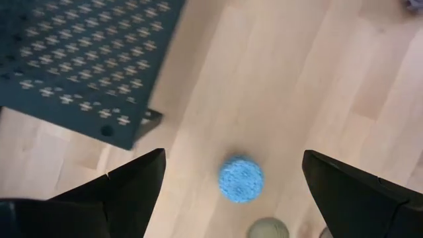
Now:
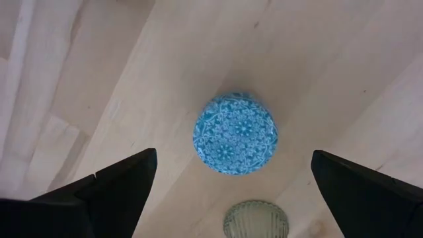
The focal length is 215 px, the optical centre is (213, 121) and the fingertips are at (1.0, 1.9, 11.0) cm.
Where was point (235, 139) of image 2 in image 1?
[242, 181]
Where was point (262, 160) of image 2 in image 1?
[259, 189]
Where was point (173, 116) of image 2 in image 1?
[202, 176]
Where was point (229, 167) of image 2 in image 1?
[242, 197]
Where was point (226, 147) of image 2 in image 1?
[238, 186]
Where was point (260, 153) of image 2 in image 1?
[257, 185]
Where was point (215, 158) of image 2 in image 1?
[233, 194]
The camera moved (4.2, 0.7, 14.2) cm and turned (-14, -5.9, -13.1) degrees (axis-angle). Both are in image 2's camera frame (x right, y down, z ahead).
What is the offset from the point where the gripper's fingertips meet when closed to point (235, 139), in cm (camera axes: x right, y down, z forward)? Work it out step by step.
In image 1: (242, 181)
Lens distortion: small
With the camera's turn undone = (242, 181) rotated by (14, 5.9, 13.1) degrees = (255, 135)
Shift in x = 255 - 235 = 20 px
Pixels from centre = 255 - 213 = 42 px
Depth = (focal length * move right - pixels from centre * move ahead) / shift = (215 * 4.2 - 42 * 14.2) / 20 = (903 - 596.4) / 20 = 306.6 / 20 = 15.3 cm
Right of the camera = (x - centre x) * depth / focal length = (235 - 213) * 15.3 / 215 = 1.6 cm
Down from the camera = (y - centre y) * depth / focal length = (139 - 121) * 15.3 / 215 = 1.3 cm
Offset = (right, down, depth) - fingertips = (1.6, 1.3, 15.3) - (1.0, 1.9, 11.0) = (0.6, -0.6, 4.3) cm
Between the fingers? no
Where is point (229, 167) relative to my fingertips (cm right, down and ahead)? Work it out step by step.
In image 1: (242, 197)
Lens distortion: small
With the camera's turn undone = (242, 197) rotated by (14, 5.9, 13.1) degrees = (251, 149)
Shift in x = 251 - 229 = 22 px
Pixels from centre = 251 - 213 = 38 px
Depth = (focal length * move right - pixels from centre * move ahead) / shift = (215 * 4.2 - 38 * 14.2) / 22 = (903 - 539.6) / 22 = 363.4 / 22 = 16.5 cm
Right of the camera = (x - centre x) * depth / focal length = (229 - 213) * 16.5 / 215 = 1.2 cm
Down from the camera = (y - centre y) * depth / focal length = (167 - 121) * 16.5 / 215 = 3.5 cm
Offset = (right, down, depth) - fingertips = (1.2, 3.5, 16.5) - (1.0, 1.9, 11.0) = (0.2, 1.6, 5.5) cm
Between the fingers? no
